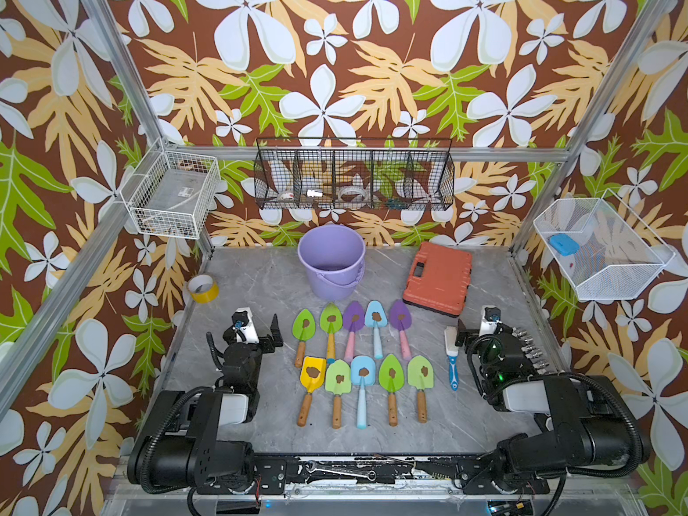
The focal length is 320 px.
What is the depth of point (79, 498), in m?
0.66
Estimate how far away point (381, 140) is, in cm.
92.3
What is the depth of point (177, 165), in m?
0.96
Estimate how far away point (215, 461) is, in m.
0.53
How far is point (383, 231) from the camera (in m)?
1.20
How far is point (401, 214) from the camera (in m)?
1.14
